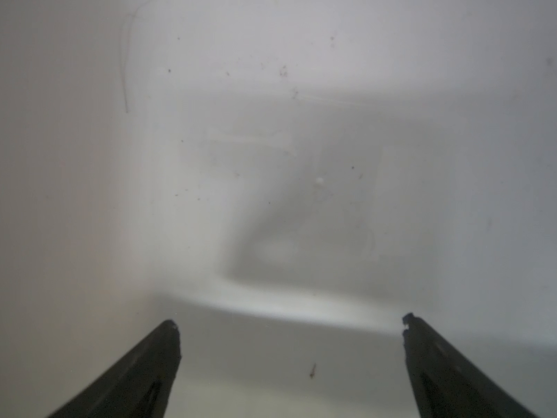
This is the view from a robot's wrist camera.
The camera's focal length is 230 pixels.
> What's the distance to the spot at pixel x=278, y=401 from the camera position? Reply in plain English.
Close to 12.5 centimeters.
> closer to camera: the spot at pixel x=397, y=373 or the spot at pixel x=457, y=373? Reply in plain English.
The spot at pixel x=457, y=373.
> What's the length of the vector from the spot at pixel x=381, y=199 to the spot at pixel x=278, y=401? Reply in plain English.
Roughly 11.1 centimeters.
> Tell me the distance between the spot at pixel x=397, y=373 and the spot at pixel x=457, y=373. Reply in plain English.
I get 6.0 centimeters.
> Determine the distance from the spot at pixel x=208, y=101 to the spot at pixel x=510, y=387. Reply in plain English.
About 19.4 centimeters, straight-line.
